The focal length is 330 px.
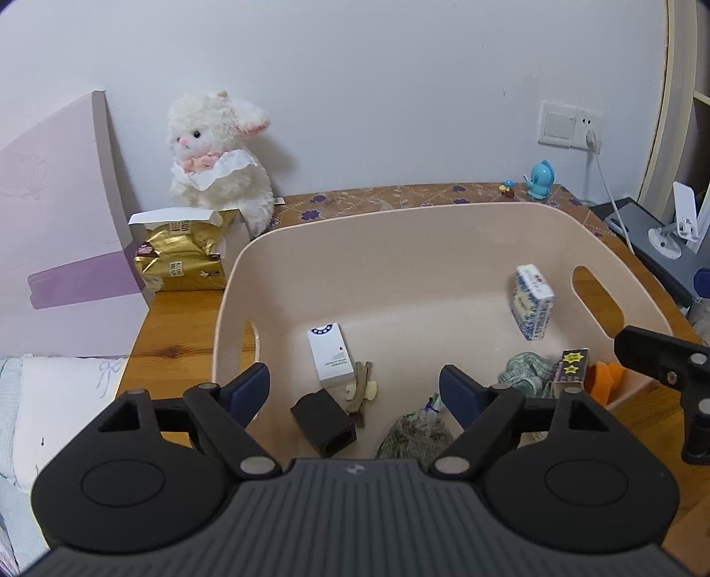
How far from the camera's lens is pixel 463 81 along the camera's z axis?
445 millimetres

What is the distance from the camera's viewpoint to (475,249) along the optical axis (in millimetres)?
296

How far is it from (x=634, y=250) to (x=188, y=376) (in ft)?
2.46

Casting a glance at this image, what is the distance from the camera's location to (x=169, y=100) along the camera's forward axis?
0.41m

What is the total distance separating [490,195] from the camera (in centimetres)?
52.8

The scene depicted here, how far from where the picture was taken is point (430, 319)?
32.1cm

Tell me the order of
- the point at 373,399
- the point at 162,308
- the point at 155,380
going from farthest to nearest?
the point at 162,308 > the point at 155,380 > the point at 373,399

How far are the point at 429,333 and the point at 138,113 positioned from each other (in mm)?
561

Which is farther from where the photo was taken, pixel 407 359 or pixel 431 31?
pixel 431 31

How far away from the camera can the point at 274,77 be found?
0.42 meters

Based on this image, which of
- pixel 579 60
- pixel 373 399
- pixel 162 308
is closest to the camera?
pixel 373 399

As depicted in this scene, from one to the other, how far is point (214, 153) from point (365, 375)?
0.34 meters

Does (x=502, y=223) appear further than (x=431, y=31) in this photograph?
No

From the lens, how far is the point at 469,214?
27.3cm

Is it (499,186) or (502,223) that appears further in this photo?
(499,186)

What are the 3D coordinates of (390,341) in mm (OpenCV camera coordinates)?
(32, 49, 307)

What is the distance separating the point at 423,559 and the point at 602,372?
0.779 ft

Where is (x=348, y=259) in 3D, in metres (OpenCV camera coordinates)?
(-0.007, -0.025, 0.282)

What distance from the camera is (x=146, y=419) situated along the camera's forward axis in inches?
2.83

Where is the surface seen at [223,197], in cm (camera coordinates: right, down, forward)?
(-17.7, -12.3, 40.6)

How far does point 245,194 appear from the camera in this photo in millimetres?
428

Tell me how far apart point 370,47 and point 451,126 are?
0.629ft

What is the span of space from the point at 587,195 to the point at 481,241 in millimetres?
545
